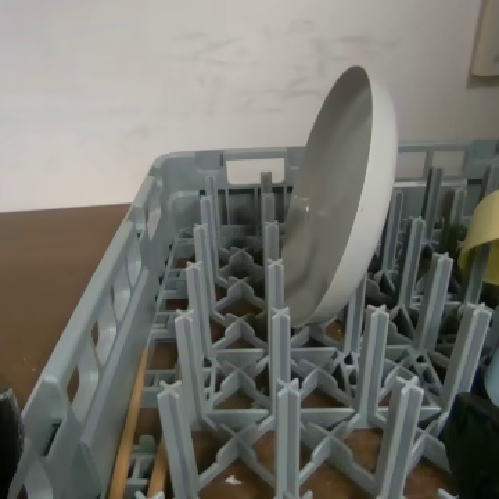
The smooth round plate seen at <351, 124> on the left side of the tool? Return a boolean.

false

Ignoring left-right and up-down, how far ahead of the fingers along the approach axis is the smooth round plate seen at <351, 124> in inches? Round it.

11 inches

